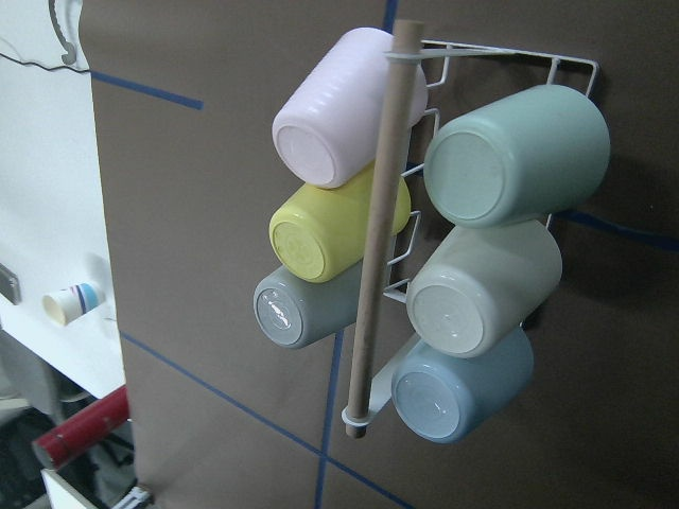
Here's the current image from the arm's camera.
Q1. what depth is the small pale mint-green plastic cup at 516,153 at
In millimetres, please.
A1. Somewhere near 227 millimetres.

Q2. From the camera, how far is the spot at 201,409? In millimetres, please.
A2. That's 760 millimetres.

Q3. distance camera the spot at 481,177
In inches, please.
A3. Approximately 9.4 inches.

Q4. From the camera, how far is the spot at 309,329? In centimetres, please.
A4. The camera is 34.3 centimetres from the spot at 309,329.

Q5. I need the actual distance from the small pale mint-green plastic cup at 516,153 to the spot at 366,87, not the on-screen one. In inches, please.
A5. Around 4.1 inches.

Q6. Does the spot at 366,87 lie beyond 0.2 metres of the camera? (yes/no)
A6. yes

